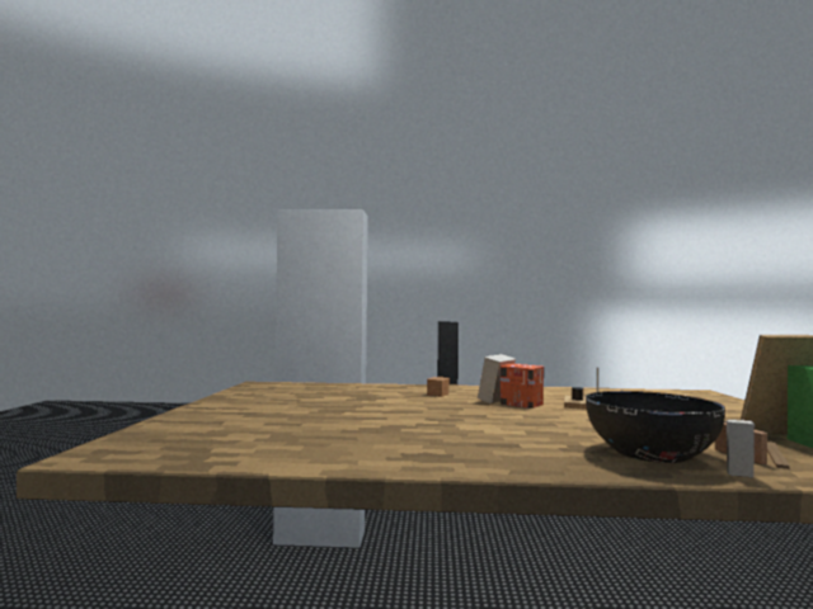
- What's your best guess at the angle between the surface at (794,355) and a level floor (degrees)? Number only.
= 72
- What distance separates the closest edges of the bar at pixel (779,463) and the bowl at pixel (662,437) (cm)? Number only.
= 5.8
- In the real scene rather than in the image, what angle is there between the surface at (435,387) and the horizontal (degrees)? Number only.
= 90
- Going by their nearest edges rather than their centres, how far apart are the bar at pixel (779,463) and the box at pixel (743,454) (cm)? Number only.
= 4.9
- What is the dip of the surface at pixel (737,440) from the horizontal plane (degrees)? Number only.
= 90
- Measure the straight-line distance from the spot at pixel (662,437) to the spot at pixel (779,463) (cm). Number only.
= 13.5
